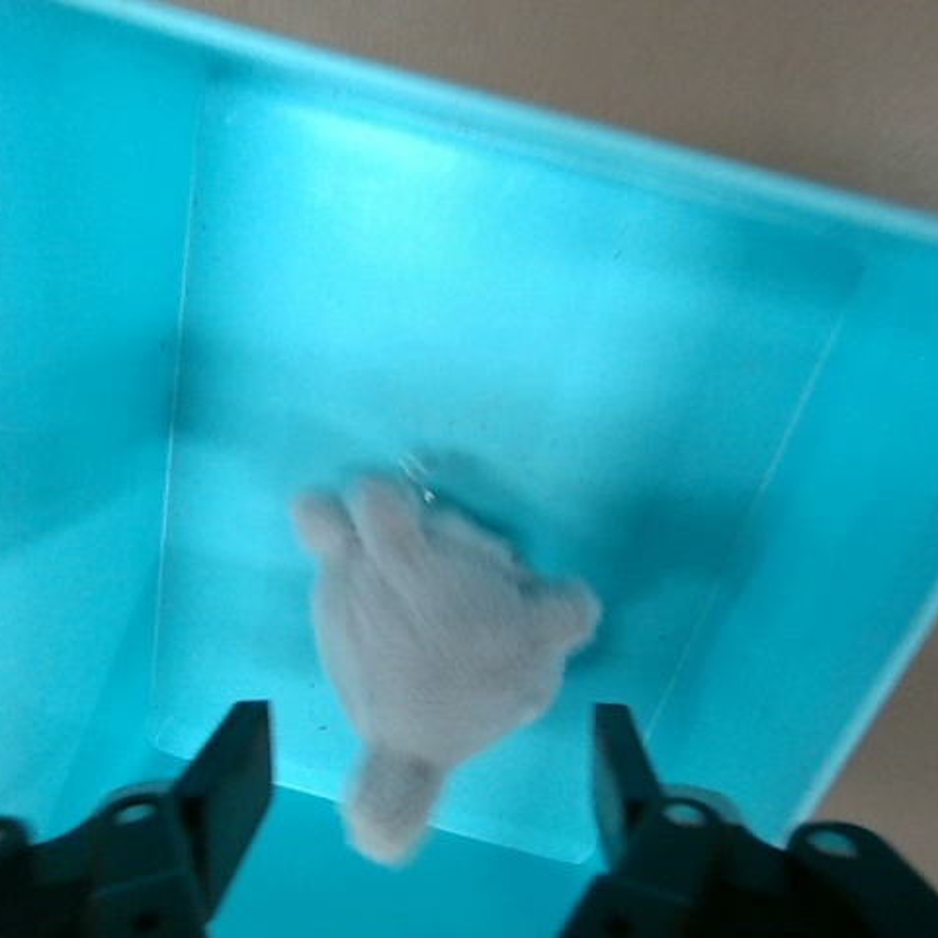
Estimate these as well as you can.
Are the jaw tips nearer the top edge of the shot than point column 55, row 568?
No.
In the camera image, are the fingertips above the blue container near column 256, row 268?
No.
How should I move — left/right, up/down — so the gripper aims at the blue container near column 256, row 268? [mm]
65 mm left and 125 mm up, roughly.
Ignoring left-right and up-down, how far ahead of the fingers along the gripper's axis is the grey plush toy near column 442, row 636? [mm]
Close to 77 mm.
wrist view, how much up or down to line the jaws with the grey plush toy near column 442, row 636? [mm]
I'd say 5 mm up.
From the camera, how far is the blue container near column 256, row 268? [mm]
Depth: 257 mm.
